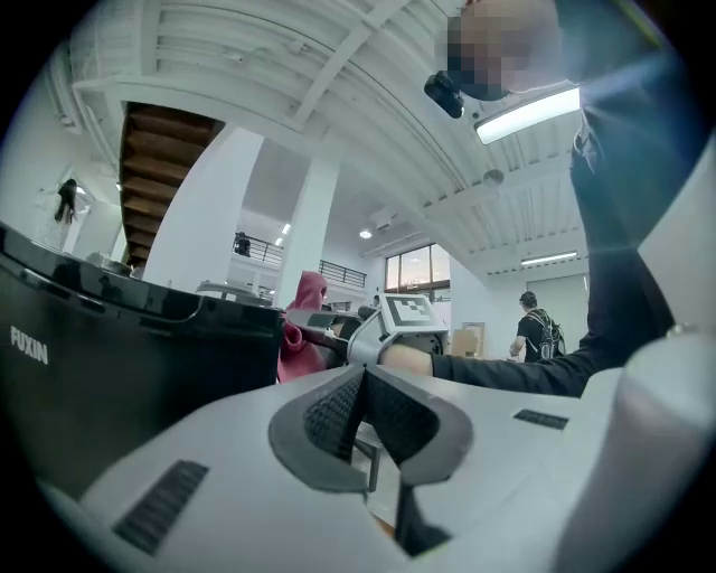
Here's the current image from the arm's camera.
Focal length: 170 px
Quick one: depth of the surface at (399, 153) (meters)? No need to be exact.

1.55 m

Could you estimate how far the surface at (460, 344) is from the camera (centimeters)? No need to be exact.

450 cm

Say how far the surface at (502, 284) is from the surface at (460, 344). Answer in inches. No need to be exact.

85 in

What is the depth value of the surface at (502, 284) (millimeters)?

4112 mm

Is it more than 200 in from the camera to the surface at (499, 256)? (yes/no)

no

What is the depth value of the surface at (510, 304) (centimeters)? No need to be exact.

383 cm

